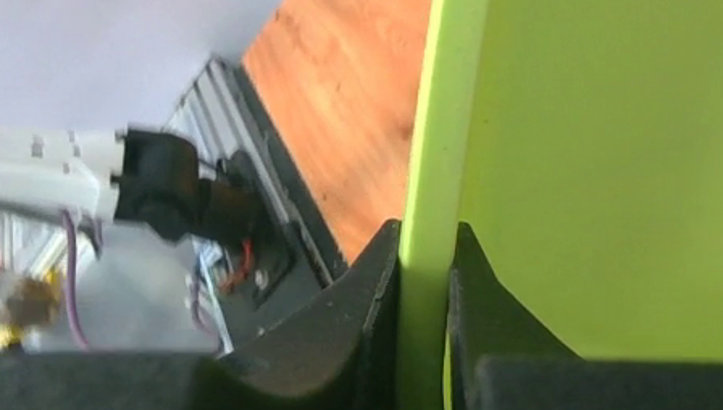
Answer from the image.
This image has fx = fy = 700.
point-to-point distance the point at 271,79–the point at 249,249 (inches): 8.4
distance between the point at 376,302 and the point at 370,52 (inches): 24.2
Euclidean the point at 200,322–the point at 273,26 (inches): 14.1
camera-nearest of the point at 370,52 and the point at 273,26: point at 370,52
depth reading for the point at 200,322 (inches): 29.6
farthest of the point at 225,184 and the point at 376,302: point at 225,184
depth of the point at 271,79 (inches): 32.2
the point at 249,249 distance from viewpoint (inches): 28.4
